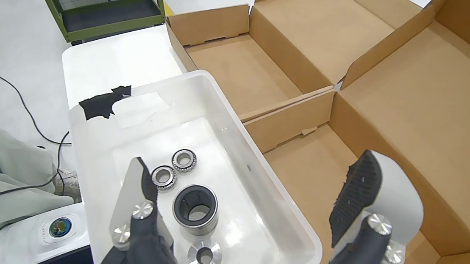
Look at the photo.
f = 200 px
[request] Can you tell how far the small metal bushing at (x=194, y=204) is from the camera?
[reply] 10.6 in
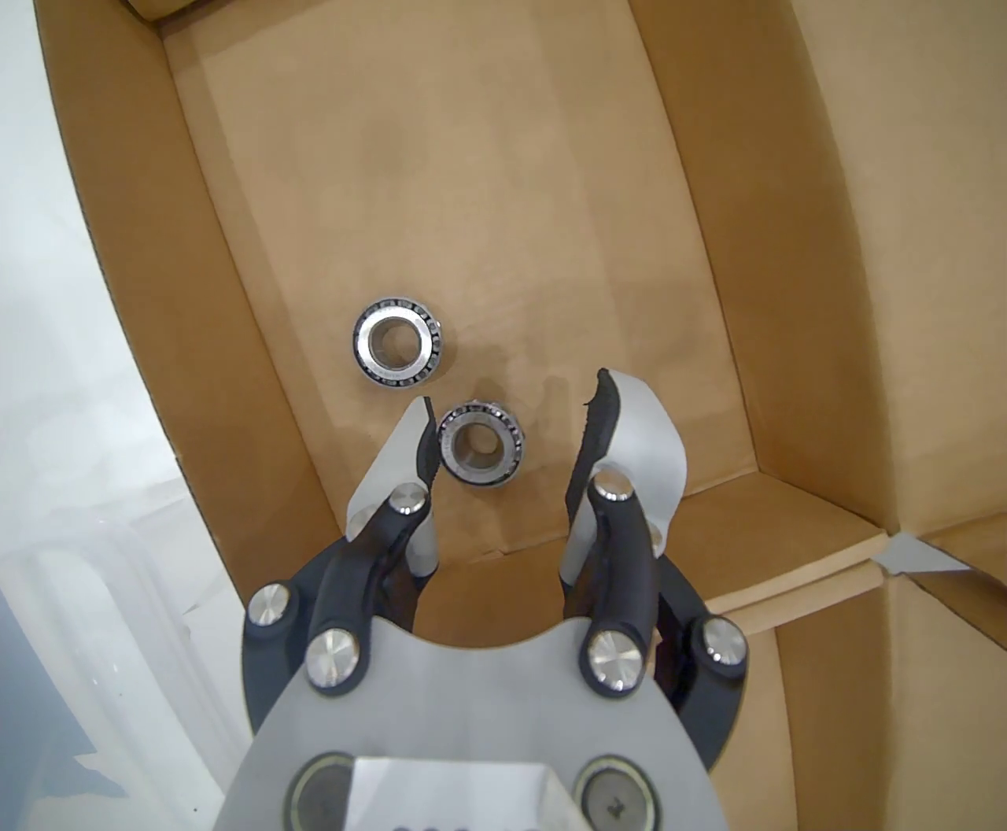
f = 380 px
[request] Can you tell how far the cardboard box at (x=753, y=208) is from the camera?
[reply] 4.9 in
